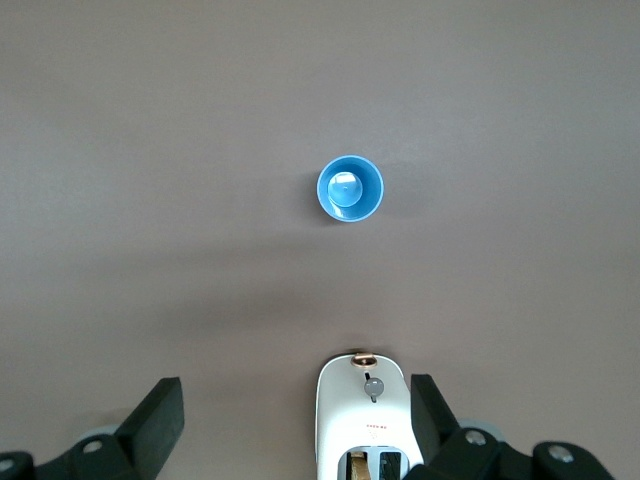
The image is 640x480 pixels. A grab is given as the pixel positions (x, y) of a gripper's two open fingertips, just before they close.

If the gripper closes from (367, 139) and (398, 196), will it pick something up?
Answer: No

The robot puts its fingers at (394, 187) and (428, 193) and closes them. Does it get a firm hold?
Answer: No

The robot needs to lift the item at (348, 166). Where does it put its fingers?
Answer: [[335, 154], [385, 194]]

